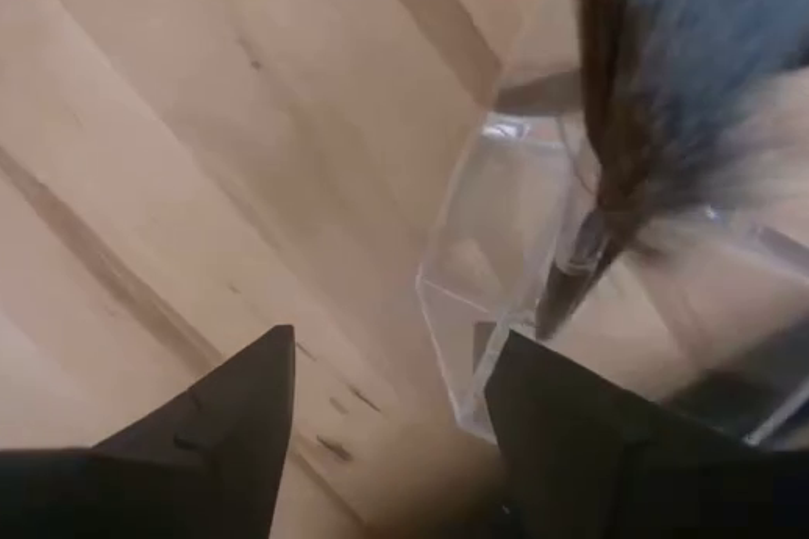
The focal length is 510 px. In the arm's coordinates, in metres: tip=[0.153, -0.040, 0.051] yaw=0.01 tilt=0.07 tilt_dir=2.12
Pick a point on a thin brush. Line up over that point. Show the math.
Thin brush: at (686, 38)
Where the gripper would land: (382, 258)
Error right in the picture: about 0.087 m
Error up in the picture: about 0.068 m
Picture right, in the arm's axes = (cos(yaw), sin(yaw)) = (cos(0.01), sin(0.01)) = (1.000, 0.010)
Picture up, in the arm's axes = (-sin(yaw), cos(yaw)) = (-0.010, 1.000)
Move = error right * picture right + error up * picture up = 0.087 * (1.000, 0.010) + 0.068 * (-0.010, 1.000) = (0.086, 0.069) m
Goal = tip + move = (0.153, -0.040) + (0.086, 0.069) = (0.239, 0.029) m
Length of the move = sqrt(0.086^2 + 0.069^2) = 0.110 m
Lined up before the move (within 0.02 m)? 0.110 >= 0.02, so no
